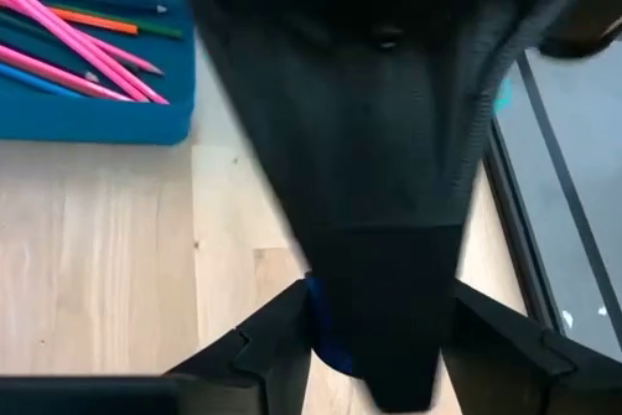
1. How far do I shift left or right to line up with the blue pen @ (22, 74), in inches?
Estimate: 10.4 inches left.
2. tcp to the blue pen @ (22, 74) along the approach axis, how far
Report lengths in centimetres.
Still 24.8 centimetres.
